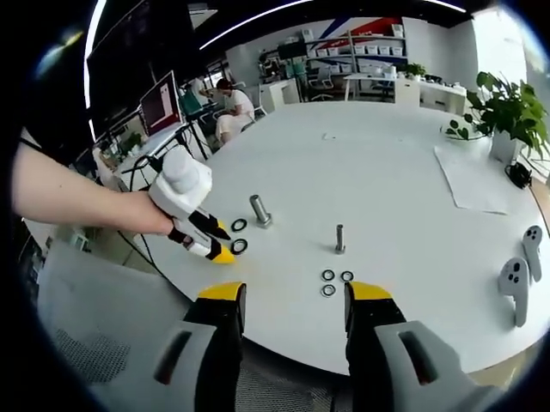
Q1. Of the two, the point at (273, 96) and the point at (256, 154), which is closest to the camera?
A1. point at (256, 154)

Q2. Can you see whether the point at (277, 86) or the point at (421, 218) is farther from the camera?
A2. point at (277, 86)

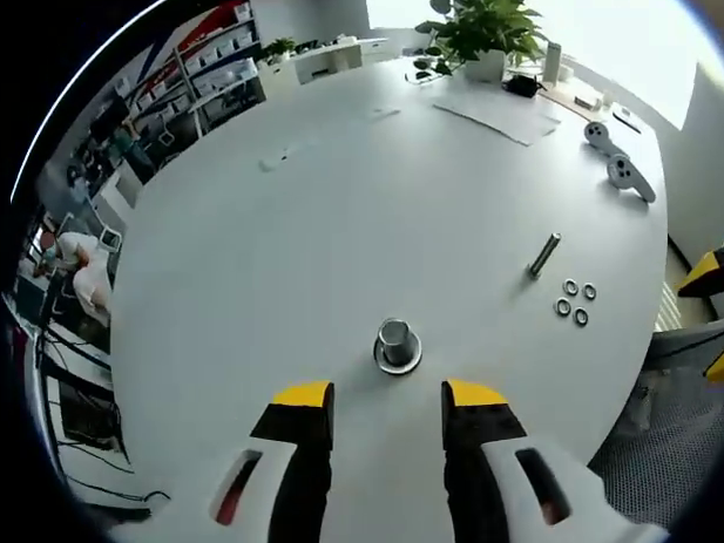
Q3. Of the two, the point at (479, 287) and the point at (423, 462), which is closest to the camera?
A3. point at (423, 462)

Q4. Can you see whether the point at (420, 463) or the point at (447, 157) is farther from the camera?
A4. point at (447, 157)

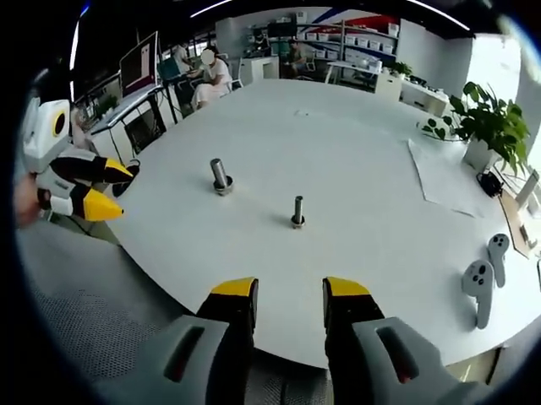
Q5. Of the two, the point at (286, 310) and the point at (314, 50), which is closest to the camera?
A5. point at (286, 310)

Q6. Can you see whether the point at (337, 181) or the point at (276, 285) is farther from the camera?
A6. point at (337, 181)

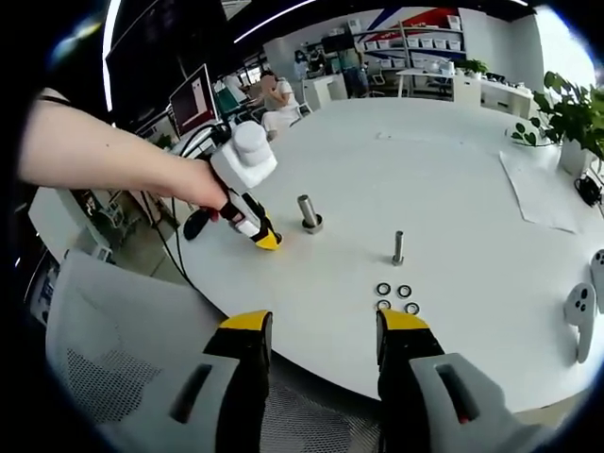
Q7. Of the two, the point at (247, 280) and the point at (263, 306), which is closest to the camera?
A7. point at (263, 306)

Q8. Can you see whether the point at (460, 83) or the point at (451, 167) is farther from the camera?
A8. point at (460, 83)

